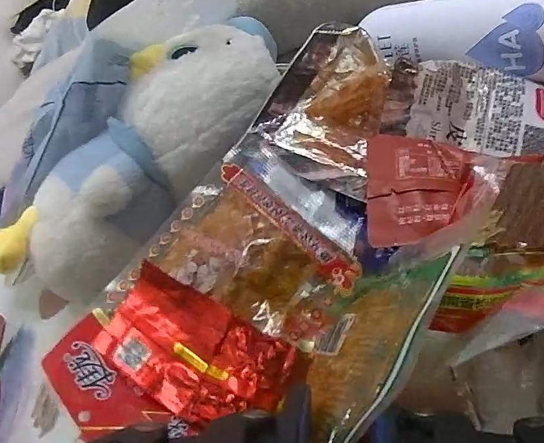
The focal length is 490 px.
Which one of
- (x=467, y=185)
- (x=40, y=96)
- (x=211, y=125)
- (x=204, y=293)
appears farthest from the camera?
(x=40, y=96)

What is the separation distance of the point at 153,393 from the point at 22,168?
8.97 inches

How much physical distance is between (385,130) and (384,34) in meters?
0.079

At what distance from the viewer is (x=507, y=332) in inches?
4.65

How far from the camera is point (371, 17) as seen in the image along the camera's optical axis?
297mm

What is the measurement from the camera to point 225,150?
0.308 metres

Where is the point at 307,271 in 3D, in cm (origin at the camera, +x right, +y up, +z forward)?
(1.6, -2.3, 22.5)

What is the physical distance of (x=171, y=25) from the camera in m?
0.335

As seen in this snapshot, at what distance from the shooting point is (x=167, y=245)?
23.4 centimetres

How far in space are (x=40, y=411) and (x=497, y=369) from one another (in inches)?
12.72

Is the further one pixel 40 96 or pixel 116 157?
pixel 40 96

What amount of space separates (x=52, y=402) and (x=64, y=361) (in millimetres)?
124

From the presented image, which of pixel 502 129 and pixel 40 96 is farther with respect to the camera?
pixel 40 96

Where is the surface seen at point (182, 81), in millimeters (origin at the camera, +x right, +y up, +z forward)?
(-57, 89, 301)

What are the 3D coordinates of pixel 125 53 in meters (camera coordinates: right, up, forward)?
(-0.105, 0.119, 0.325)

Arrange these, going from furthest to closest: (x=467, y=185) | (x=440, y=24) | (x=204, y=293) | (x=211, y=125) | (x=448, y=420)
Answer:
1. (x=211, y=125)
2. (x=440, y=24)
3. (x=204, y=293)
4. (x=467, y=185)
5. (x=448, y=420)

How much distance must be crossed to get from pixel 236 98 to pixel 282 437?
0.243 meters

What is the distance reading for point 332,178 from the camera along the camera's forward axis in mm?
256

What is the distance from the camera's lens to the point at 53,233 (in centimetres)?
29.0

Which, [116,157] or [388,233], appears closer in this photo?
[388,233]

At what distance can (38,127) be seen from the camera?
0.340 meters

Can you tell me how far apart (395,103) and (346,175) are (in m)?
0.045

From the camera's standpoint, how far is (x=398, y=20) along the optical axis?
27.9 centimetres
